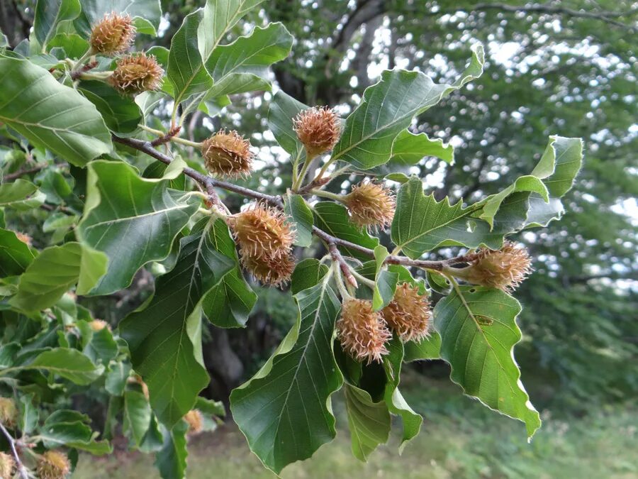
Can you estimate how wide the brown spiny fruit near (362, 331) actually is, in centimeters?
1.8 cm
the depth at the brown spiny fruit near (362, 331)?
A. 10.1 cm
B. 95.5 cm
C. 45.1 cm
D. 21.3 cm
D.
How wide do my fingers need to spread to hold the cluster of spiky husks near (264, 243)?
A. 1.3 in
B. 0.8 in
B.
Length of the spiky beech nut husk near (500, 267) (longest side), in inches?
1.1 in
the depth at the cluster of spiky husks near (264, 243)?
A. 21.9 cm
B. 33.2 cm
A.
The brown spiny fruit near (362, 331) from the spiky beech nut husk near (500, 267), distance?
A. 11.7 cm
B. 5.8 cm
B.
